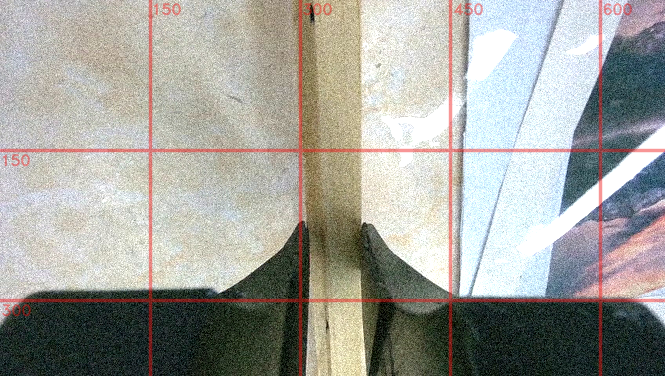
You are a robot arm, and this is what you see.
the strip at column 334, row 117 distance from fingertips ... 53 mm
